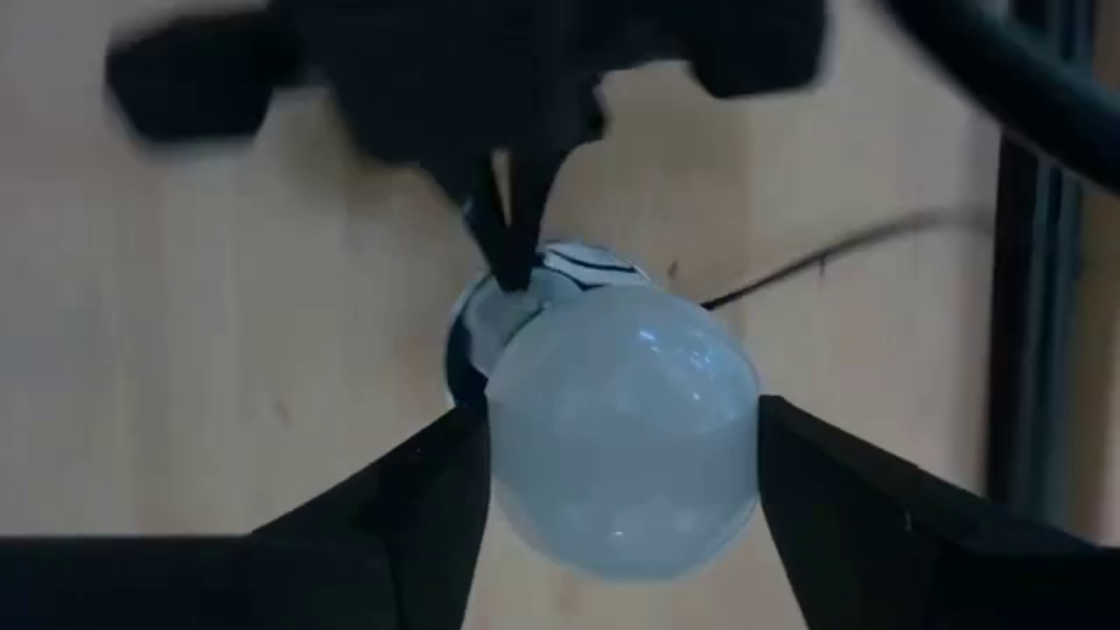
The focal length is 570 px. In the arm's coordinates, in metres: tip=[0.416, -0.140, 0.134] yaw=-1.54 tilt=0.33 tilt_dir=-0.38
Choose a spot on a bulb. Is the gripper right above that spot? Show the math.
Bulb: at (622, 429)
Spot straight below the gripper: (619, 414)
Error right in the picture ≈ -0.001 m
Error up in the picture ≈ 0.000 m
Picture right, in the arm's axes = (cos(yaw), sin(yaw)) = (cos(-1.54), sin(-1.54)) = (0.031, -1.000)
Picture up, in the arm's axes = (-sin(yaw), cos(yaw)) = (1.000, 0.031)
Move = error right × picture right + error up × picture up = -0.001 × (0.031, -1.000) + 0.000 × (1.000, 0.031) = (0.000, 0.001) m
New position = tip + move = (0.416, -0.140) + (0.000, 0.001) = (0.416, -0.139) m
Length of the move = √(0.000² + 0.001²) = 0.001 m
Lined up (within 0.02 m)? 0.001 < 0.02, so yes
